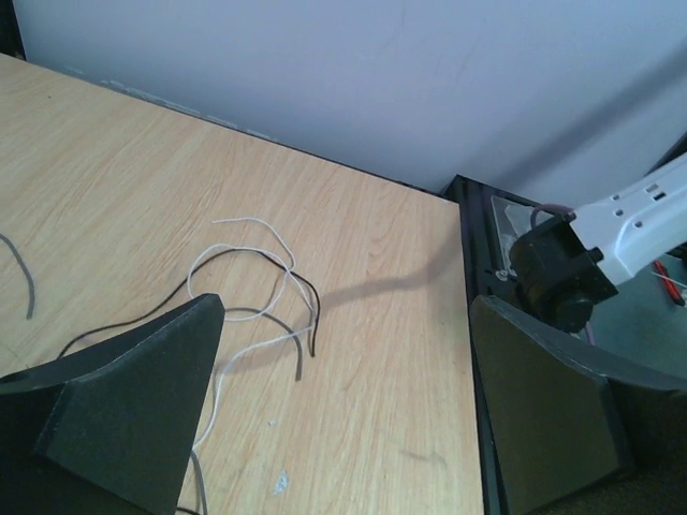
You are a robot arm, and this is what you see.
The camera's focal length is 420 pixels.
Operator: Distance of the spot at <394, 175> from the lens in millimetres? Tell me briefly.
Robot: The estimated depth of the spot at <394, 175> from the camera is 713 mm.
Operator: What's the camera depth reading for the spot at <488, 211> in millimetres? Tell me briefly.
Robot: The depth of the spot at <488, 211> is 649 mm.
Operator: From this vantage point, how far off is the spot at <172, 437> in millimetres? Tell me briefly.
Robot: The distance from the camera to the spot at <172, 437> is 108 mm.
